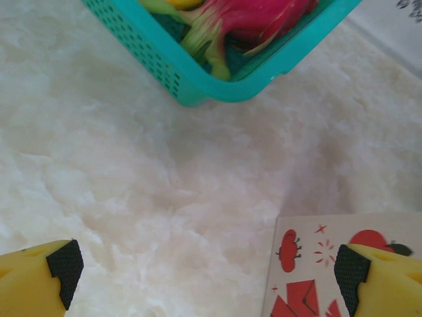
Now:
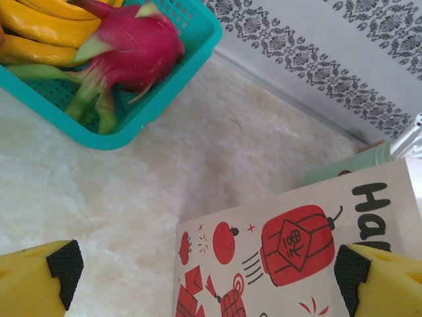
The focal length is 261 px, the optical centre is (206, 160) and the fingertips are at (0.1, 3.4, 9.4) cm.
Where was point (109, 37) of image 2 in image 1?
out of view
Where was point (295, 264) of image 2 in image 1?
out of view
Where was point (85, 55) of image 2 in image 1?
out of view
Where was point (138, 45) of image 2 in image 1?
out of view
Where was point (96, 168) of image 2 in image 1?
[192, 133]
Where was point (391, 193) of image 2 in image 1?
out of view
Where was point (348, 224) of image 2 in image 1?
out of view
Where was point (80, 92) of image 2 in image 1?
[190, 37]
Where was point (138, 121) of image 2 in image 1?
[268, 70]
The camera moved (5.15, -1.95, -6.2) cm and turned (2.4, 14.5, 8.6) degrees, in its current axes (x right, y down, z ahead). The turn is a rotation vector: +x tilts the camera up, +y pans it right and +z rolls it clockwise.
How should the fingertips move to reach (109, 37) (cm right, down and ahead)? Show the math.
In image 1: out of view, so can't triangulate
Estimated depth ~ 27.6 cm
Right of the camera ~ -10.5 cm
Down from the camera ~ -13.2 cm
From the fingertips = (right, down, depth) - fingertips = (-10.5, -13.2, 27.6) - (0.1, 3.4, 9.4) = (-10.6, -16.6, 18.2) cm
Between the fingers? no
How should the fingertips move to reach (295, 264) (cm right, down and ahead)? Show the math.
In image 1: out of view, so can't triangulate
Estimated depth ~ 16.4 cm
Right of the camera = (x - centre x) * depth / focal length = (295 - 206) * 16.4 / 261 = 5.6 cm
Down from the camera = (y - centre y) * depth / focal length = (264 - 160) * 16.4 / 261 = 6.5 cm
From the fingertips = (right, down, depth) - fingertips = (5.6, 6.5, 16.4) - (0.1, 3.4, 9.4) = (5.5, 3.1, 7.0) cm
Between the fingers? no
